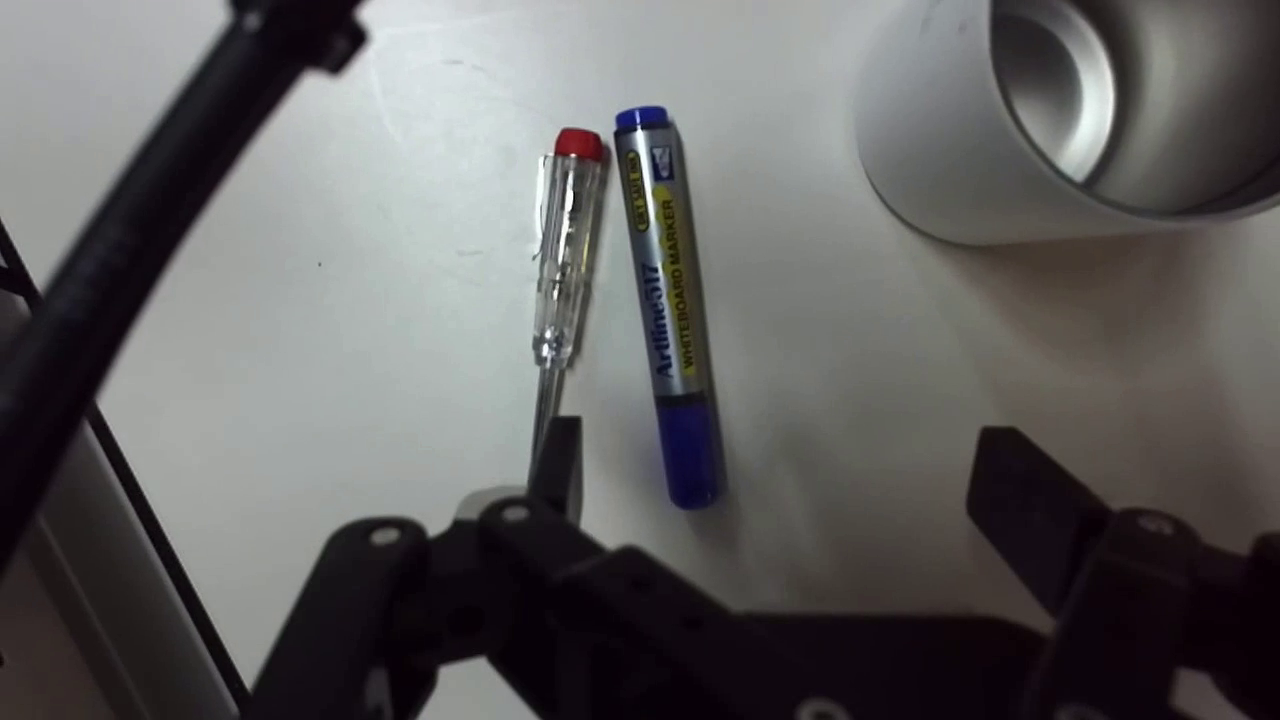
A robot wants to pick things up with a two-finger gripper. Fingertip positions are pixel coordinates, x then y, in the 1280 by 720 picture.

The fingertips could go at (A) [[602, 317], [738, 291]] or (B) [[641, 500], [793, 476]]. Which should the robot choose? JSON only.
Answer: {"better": "A", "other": "off_balance"}

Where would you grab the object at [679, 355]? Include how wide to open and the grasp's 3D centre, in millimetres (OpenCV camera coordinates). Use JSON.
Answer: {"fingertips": [[610, 321], [732, 303]], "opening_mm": 41, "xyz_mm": [9, -17, 245]}

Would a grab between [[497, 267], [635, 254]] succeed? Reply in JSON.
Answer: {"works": false, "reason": "blocked"}

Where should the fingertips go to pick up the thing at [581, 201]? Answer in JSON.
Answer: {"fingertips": [[503, 323], [606, 346]]}

